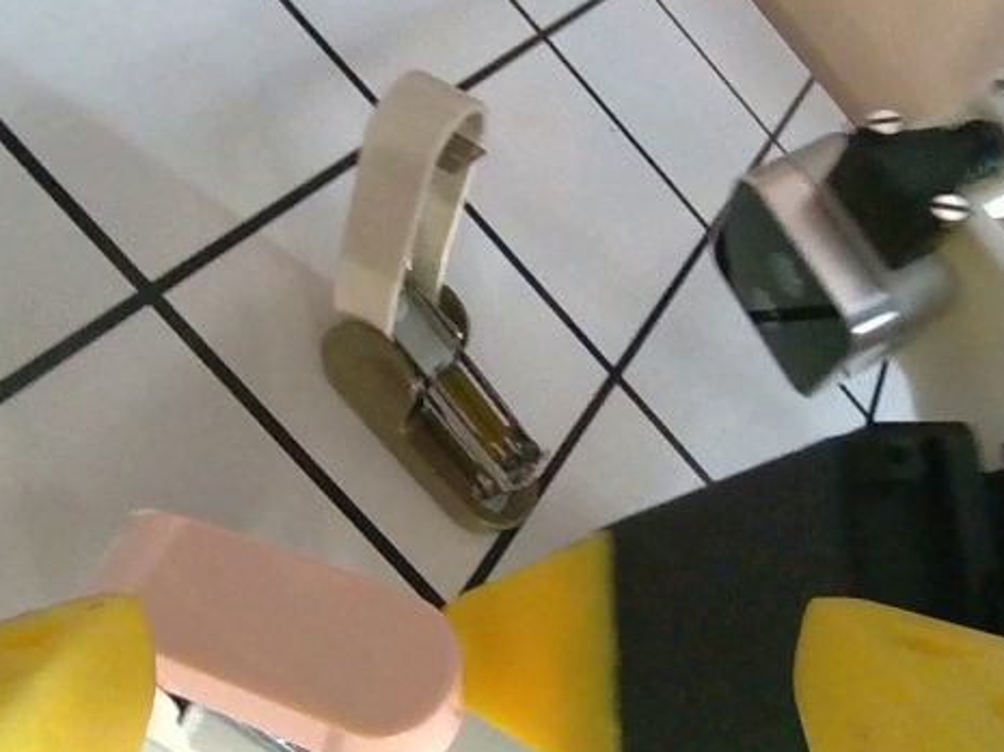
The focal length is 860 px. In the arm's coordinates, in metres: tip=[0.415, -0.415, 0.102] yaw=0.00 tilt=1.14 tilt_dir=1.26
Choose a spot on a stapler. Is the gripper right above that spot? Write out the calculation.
Stapler: pixel (305, 677)
Spot straight below the gripper: (279, 708)
Gap right in the image ≈ 0.003 m
Gap up in the image ≈ 0.005 m
Image right, in the arm's axes = (cos(yaw), sin(yaw)) = (cos(0.00), sin(0.00)) = (1.000, 0.000)
Image up, in the arm's axes = (-sin(yaw), cos(yaw)) = (0.000, 1.000)
Move = gap right × image right + gap up × image up = 0.003 × (1.000, 0.000) + 0.005 × (0.000, 1.000) = (0.003, 0.005) m
Goal = tip + move = (0.415, -0.415) + (0.003, 0.005) = (0.418, -0.410) m
Distance to move = √(0.003² + 0.005²) = 0.006 m
Lined up (within 0.02 m)? 0.006 < 0.02, so yes
